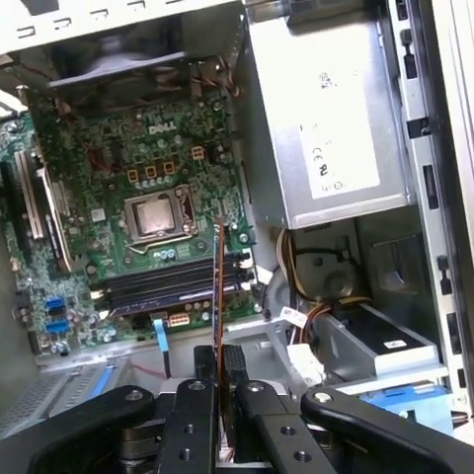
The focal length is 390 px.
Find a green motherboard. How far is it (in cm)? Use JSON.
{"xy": [138, 182], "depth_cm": 38.1}
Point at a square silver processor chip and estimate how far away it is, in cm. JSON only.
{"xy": [160, 216], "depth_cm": 38.6}
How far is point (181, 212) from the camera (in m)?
0.386
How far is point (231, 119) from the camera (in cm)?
38.6
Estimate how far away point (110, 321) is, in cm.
40.0
